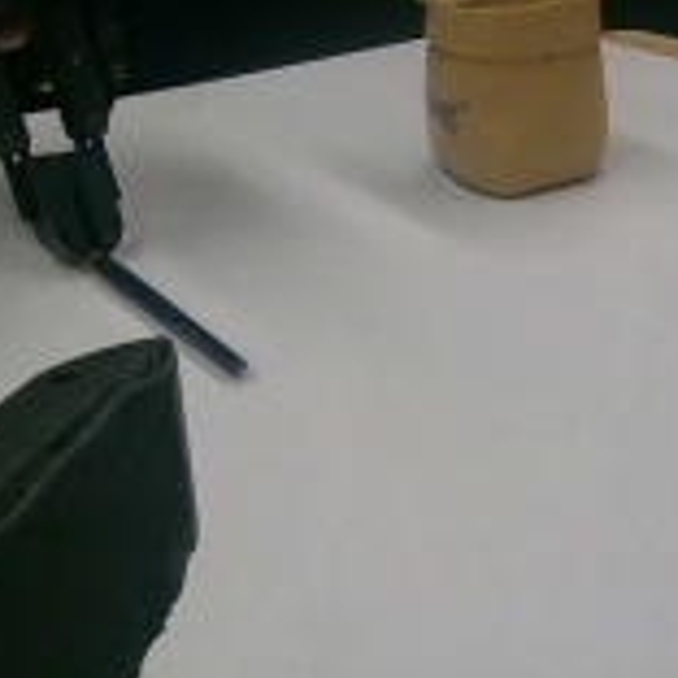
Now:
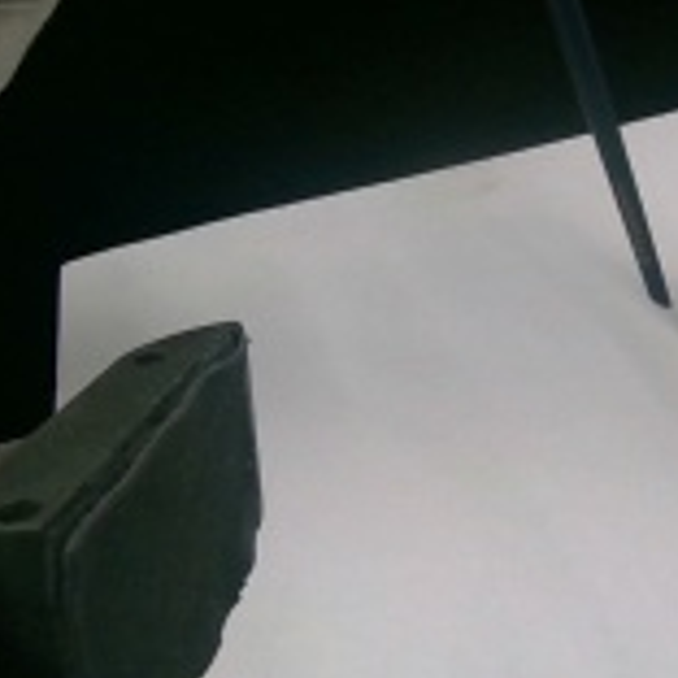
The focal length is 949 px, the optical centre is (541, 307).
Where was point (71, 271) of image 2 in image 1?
out of view
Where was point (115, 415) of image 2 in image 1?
on the gripper
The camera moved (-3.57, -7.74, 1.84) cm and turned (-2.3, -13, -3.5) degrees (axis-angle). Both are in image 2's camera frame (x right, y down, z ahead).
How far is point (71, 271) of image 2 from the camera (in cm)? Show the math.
In image 1: out of view, so can't triangulate
Depth by eye ≈ 49.5 cm
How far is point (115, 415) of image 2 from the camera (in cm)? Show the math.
In image 1: it moves with the camera, so can't triangulate
Depth by eye ≈ 7.6 cm
